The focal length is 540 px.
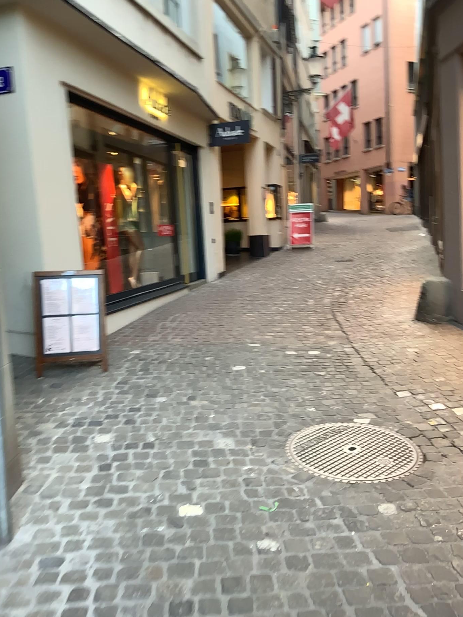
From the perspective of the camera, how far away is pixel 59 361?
14.7ft

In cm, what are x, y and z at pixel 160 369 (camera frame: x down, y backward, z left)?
(50, -445, 58)

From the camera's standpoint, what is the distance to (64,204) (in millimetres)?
4919

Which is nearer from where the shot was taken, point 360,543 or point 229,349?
point 360,543

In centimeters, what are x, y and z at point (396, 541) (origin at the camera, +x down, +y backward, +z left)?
(93, -218, -66)

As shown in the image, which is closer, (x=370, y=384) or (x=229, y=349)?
(x=370, y=384)

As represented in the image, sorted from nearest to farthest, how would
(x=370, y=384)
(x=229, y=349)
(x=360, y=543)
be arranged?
1. (x=360, y=543)
2. (x=370, y=384)
3. (x=229, y=349)

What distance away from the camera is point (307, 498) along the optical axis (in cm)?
252

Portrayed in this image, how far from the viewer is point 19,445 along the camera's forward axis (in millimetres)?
3108

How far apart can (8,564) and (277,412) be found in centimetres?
186

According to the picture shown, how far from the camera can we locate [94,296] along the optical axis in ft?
14.7

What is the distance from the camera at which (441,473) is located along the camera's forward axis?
270 cm

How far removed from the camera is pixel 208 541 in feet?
7.28

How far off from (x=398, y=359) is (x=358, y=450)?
1.76 metres

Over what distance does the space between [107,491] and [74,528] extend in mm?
304

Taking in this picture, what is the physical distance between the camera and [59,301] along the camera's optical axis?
438 centimetres

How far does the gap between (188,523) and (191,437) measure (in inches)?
33.8

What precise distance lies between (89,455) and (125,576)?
3.44 ft

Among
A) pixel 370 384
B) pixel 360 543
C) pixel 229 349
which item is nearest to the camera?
pixel 360 543

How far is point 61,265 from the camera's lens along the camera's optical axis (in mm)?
4945

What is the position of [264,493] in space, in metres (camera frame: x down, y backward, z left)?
(0.88, -2.58, -0.16)

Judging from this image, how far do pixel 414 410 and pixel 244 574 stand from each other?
191 centimetres
